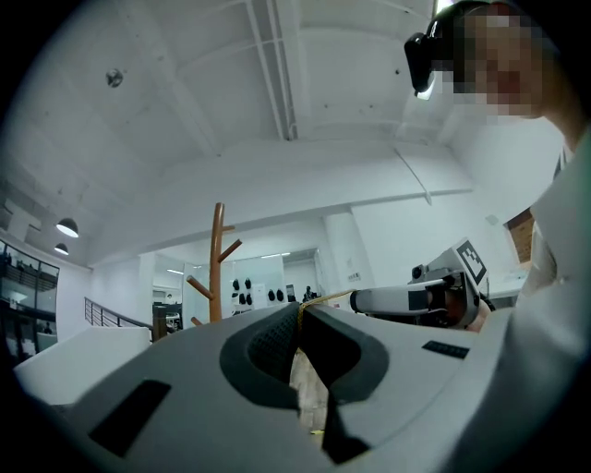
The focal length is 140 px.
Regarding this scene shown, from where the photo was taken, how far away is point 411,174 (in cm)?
143.6

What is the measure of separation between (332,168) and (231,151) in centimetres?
165.2

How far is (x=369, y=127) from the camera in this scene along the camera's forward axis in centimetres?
169.9

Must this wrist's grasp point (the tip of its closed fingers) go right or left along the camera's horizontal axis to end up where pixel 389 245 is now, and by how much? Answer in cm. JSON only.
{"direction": "right", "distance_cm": 88.3}

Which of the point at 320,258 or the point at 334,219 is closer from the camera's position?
the point at 334,219

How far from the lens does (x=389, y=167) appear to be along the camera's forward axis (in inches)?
59.29

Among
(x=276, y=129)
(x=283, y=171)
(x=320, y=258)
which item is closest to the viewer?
(x=283, y=171)

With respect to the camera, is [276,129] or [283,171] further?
[276,129]

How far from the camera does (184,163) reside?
6.693ft

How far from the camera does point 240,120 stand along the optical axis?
5.357 ft

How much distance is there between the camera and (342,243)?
209.8 cm

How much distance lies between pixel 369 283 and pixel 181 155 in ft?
11.147

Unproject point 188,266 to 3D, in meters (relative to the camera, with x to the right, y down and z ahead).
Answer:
(-2.950, 0.866, 3.194)

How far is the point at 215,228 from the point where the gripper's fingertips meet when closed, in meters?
0.407

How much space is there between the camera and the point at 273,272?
3.207 m

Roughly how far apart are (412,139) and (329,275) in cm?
306.3

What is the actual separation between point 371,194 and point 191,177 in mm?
2650

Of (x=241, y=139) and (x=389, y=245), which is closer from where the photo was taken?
(x=389, y=245)

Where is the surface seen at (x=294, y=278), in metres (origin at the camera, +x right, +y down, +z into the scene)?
(-0.124, 1.733, 5.367)

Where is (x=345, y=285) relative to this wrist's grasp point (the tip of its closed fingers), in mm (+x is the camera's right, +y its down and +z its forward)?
(782, 766, 2021)

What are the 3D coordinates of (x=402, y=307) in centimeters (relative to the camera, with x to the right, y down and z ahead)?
(10.5, 7.3, 11.2)

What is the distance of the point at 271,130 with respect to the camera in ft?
6.063

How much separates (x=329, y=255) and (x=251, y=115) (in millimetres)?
3071

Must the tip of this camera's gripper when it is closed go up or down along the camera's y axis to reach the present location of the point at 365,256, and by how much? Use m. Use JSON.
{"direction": "down", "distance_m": 0.154}

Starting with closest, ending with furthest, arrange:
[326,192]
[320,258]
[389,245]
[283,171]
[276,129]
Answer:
[389,245], [326,192], [283,171], [276,129], [320,258]

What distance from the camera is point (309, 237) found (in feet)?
11.185

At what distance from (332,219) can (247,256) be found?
2.243m
